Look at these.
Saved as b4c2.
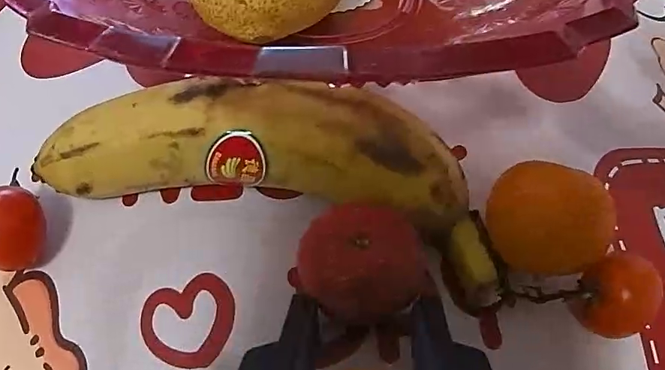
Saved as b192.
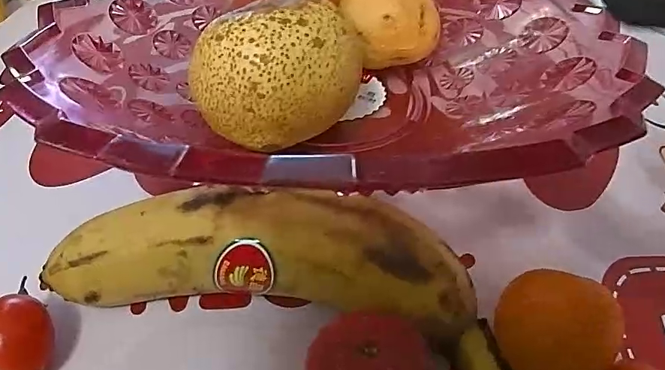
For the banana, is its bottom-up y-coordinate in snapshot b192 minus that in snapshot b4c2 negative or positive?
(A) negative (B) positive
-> A
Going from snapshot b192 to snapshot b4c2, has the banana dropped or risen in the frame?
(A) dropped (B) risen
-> B
